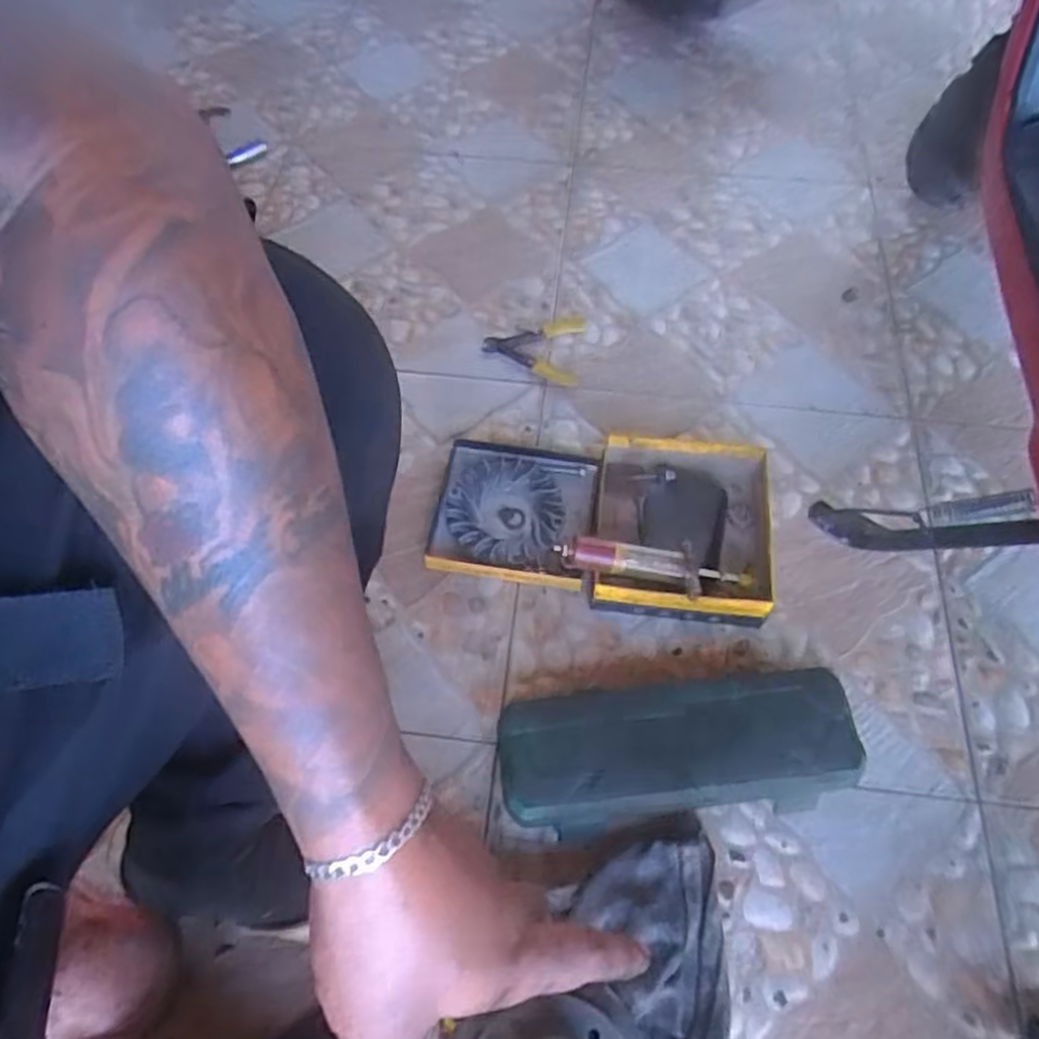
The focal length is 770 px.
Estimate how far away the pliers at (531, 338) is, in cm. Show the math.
Edge pixels: (482, 349), (584, 322)
Actual size across the line of sight ≈ 12.2 cm
Apparent size = √((584 - 482)² + (349 - 322)²) = 106 px
Distance from the camera = focal length × actual size / apparent size = 770 × 12.2 / 106 = 88.6 cm
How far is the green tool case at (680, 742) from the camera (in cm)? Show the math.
Edge pixels: (499, 772), (856, 726)
Actual size across the line of sight ≈ 29.4 cm
Apparent size = √((856 - 499)² + (772 - 726)²) = 360 px
Distance from the camera = focal length × actual size / apparent size = 770 × 29.4 / 360 = 62.9 cm
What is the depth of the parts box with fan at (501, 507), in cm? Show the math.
Edge pixels: (437, 502), (592, 526)
Actual size across the line of sight ≈ 15.7 cm
Apparent size = √((592 - 437)² + (526 - 502)²) = 157 px
Distance from the camera = focal length × actual size / apparent size = 770 × 15.7 / 157 = 77.0 cm
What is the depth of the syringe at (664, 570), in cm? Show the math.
Edge pixels: (568, 544), (745, 586)
Actual size across the line of sight ≈ 16.2 cm
Apparent size = √((745 - 568)² + (586 - 544)²) = 182 px
Distance from the camera = focal length × actual size / apparent size = 770 × 16.2 / 182 = 68.5 cm
